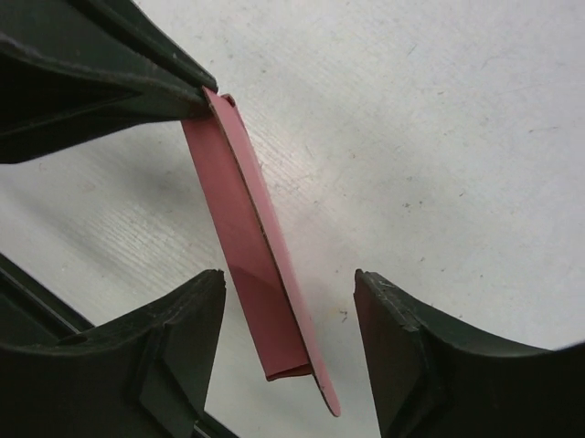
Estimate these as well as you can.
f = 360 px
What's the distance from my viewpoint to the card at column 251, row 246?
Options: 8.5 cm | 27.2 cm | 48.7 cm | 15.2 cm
15.2 cm
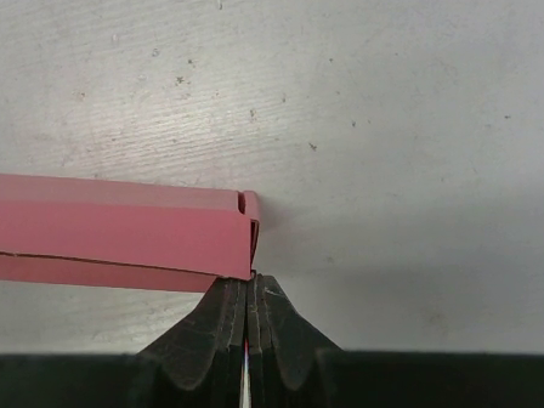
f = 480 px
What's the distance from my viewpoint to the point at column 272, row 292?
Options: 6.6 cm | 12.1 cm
12.1 cm
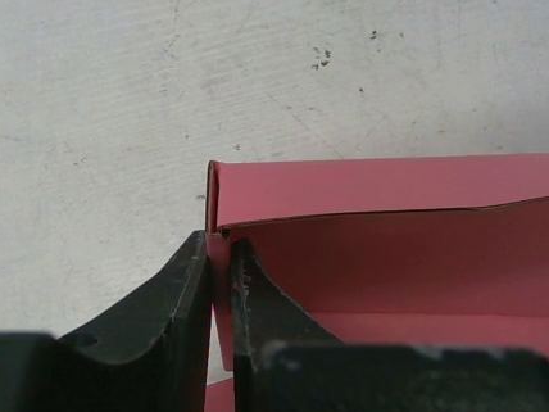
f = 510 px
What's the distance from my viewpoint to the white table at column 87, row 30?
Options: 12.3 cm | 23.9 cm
23.9 cm
